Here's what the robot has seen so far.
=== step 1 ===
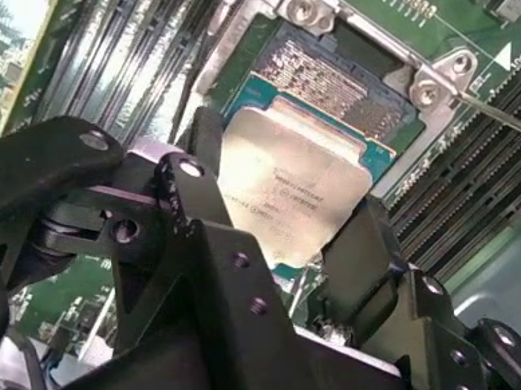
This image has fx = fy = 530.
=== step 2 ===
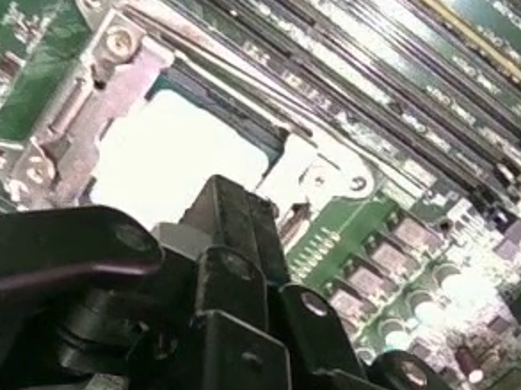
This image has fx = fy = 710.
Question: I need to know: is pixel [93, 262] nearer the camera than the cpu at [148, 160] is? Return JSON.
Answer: {"answer": true}

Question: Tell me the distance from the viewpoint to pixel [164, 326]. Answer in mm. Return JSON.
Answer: {"answer_mm": 111}

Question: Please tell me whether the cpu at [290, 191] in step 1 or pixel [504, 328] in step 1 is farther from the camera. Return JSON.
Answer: {"answer": "cpu at [290, 191] in step 1"}

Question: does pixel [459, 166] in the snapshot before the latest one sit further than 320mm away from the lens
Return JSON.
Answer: {"answer": false}

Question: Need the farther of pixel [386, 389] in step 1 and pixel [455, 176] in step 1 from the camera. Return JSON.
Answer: {"answer": "pixel [455, 176] in step 1"}

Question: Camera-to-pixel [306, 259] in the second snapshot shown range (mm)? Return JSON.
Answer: {"answer_mm": 233}

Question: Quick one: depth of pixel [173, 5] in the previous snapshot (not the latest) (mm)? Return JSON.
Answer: {"answer_mm": 155}

